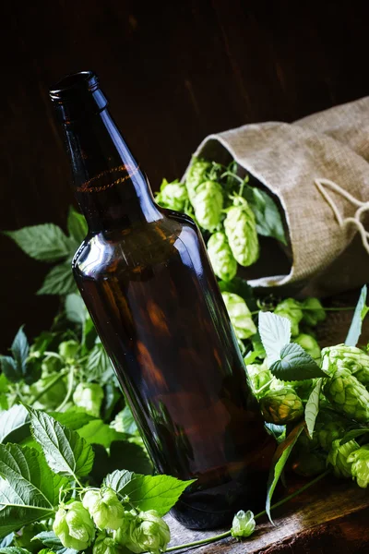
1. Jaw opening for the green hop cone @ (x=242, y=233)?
It measures about 20mm.
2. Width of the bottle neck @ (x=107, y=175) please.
33mm, roughly.
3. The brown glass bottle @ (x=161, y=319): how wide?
Close to 62mm.
